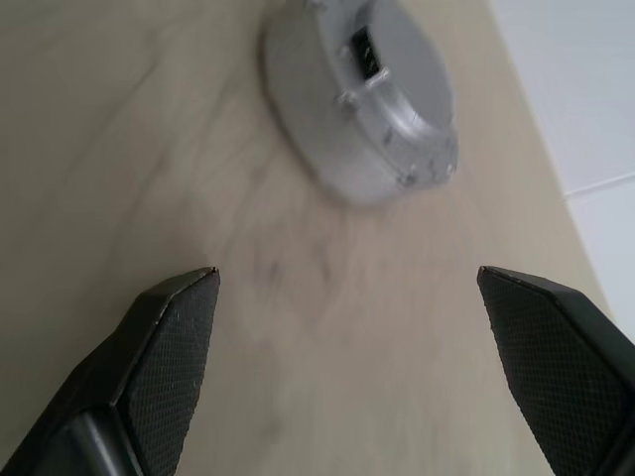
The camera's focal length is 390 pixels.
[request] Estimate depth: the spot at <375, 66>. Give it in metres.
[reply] 0.132 metres.
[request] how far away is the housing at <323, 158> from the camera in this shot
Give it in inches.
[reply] 5.7 inches.
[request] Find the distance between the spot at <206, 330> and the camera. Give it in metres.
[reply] 0.090 metres.
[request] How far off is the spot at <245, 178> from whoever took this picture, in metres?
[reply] 0.123 metres.
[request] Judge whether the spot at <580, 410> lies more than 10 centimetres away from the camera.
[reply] No.
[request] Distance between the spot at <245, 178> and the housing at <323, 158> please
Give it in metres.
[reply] 0.035 metres.
